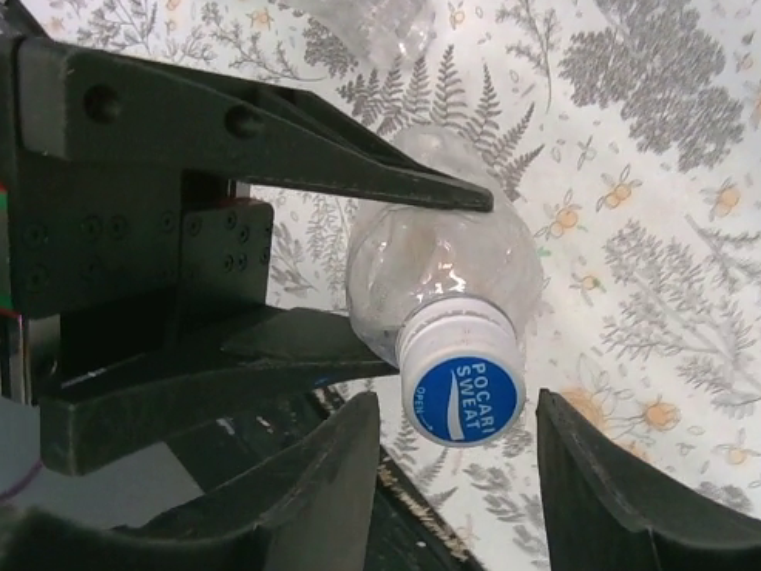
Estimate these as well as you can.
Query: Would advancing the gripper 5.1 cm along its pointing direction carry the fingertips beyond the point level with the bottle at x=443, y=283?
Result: Yes
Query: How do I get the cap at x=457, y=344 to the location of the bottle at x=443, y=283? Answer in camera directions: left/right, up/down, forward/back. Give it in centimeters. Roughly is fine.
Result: Left: 0 cm, up: 2 cm, forward: 3 cm
